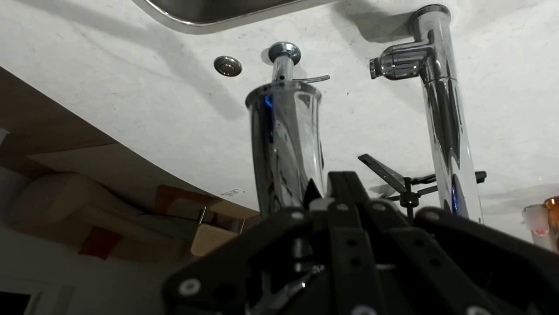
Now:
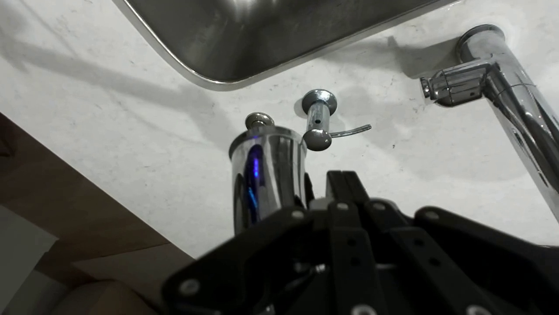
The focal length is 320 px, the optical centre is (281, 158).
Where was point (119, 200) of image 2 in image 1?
[87, 119]
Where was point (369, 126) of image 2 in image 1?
[328, 76]
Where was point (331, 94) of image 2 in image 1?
[296, 47]
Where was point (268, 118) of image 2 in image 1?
[235, 62]
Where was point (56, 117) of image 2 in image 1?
[12, 41]
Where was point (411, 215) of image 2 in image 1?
[357, 146]
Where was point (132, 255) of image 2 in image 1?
[93, 150]
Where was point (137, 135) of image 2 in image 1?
[104, 66]
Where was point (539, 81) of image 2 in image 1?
[472, 54]
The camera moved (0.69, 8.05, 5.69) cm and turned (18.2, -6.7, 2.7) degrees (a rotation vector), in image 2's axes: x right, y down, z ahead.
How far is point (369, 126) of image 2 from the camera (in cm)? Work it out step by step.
Match in image 1: (328, 76)
Lens distortion: small
Corrected for the turn = (328, 76) rotated by (-18.2, 6.7, -2.7) degrees = (364, 176)
Parallax in y = 176 − 126 = 50 px
Pixels from centre = 176 − 158 = 18 px
Depth = (focal length × move down − pixels from centre × move ahead) ÷ parallax = (320 × 8.05 − 18 × 5.69) ÷ 50 = (2576 − 102.42) ÷ 50 = 2473.58 ÷ 50 = 49.5 cm
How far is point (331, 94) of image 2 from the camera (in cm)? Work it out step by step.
Match in image 1: (296, 47)
Lens distortion: small
Corrected for the turn = (296, 47) rotated by (-18.2, 6.7, -2.7) degrees = (330, 151)
Parallax in y = 151 − 94 = 57 px
Pixels from centre = 151 − 158 = -7 px
Depth = (focal length × move down − pixels from centre × move ahead) ÷ parallax = (320 × 8.05 − (-7) × 5.69) ÷ 57 = (2576 − (-39.83)) ÷ 57 = 2615.83 ÷ 57 = 45.9 cm
